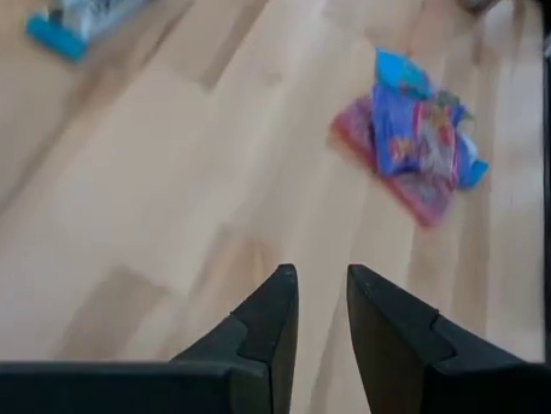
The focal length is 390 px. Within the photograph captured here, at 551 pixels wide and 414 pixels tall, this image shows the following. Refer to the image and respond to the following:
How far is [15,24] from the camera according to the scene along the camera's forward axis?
0.227 metres

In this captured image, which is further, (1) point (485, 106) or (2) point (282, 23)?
(1) point (485, 106)

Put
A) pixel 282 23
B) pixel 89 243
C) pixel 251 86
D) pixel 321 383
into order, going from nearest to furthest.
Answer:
pixel 89 243, pixel 321 383, pixel 251 86, pixel 282 23

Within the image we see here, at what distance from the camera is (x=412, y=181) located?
0.995ft

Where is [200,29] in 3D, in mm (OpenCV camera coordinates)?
(-53, -125, 279)

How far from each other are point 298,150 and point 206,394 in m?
0.247

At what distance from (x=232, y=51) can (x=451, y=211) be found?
21.2cm

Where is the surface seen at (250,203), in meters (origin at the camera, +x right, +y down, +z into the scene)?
(-0.016, -0.002, 0.245)

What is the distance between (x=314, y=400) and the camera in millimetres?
216

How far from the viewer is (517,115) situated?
0.409 meters

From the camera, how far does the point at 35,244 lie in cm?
19.1

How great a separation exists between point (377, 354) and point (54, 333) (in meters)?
0.163

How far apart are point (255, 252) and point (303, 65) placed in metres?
0.159

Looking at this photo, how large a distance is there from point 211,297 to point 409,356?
16.4cm

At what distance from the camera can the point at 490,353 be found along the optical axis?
5.9 cm

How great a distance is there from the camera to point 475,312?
28.6 cm

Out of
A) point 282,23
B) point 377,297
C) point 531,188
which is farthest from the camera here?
point 531,188

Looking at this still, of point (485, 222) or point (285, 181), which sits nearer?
point (285, 181)

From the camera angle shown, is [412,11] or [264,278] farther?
[412,11]

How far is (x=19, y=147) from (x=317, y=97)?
0.649ft

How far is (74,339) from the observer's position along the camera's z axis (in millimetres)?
183

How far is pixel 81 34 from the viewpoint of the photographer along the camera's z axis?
227mm

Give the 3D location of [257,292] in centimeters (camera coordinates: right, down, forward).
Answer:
(-0.4, 1.9, 8.7)
